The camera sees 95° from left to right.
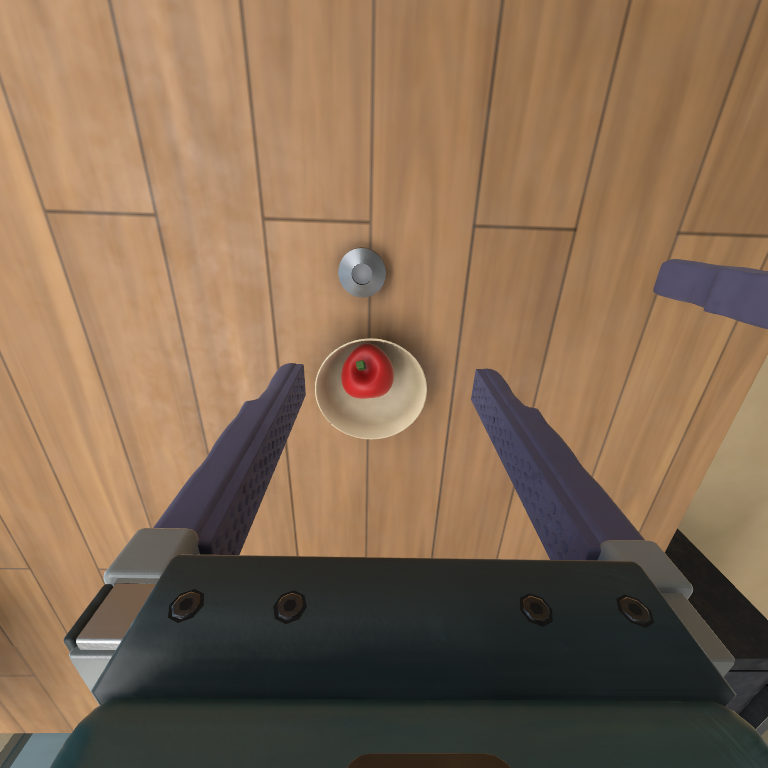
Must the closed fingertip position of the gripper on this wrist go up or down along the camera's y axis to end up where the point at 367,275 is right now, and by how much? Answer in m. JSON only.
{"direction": "up", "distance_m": 0.136}

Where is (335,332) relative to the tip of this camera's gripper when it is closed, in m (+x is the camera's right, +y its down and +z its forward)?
(-0.071, -0.071, 0.321)

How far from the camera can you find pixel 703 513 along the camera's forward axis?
1757mm

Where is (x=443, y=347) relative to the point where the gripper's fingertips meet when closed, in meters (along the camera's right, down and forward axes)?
(0.083, -0.051, 0.333)

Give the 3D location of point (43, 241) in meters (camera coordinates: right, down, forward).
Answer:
(-0.424, -0.177, 0.434)

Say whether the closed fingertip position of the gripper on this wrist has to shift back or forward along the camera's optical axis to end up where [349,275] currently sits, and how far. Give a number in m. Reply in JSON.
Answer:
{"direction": "forward", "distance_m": 0.265}

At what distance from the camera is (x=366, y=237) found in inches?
17.26

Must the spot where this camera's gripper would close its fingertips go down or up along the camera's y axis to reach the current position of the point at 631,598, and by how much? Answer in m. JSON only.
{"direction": "down", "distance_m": 0.035}

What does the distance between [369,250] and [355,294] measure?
56mm

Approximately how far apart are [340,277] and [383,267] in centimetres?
5.6

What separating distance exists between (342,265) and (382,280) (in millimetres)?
53

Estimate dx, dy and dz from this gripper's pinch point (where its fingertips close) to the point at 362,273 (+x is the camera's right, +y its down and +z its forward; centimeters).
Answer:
(-3.0, -13.8, 27.1)

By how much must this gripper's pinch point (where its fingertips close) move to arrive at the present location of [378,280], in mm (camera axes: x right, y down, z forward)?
(-10, -130, 271)

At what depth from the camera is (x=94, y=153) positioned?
1.302ft

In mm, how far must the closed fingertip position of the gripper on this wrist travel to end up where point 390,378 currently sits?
284

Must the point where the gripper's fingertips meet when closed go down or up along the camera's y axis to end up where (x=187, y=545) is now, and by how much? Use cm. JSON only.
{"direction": "down", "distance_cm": 3.3}

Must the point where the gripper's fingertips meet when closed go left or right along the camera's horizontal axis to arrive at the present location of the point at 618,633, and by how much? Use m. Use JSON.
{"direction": "right", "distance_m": 0.031}

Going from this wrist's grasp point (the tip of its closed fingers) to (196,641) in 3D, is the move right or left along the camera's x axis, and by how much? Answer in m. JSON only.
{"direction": "left", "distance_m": 0.028}

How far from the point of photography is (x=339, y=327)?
1.595 feet

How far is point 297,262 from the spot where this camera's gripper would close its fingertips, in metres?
0.341
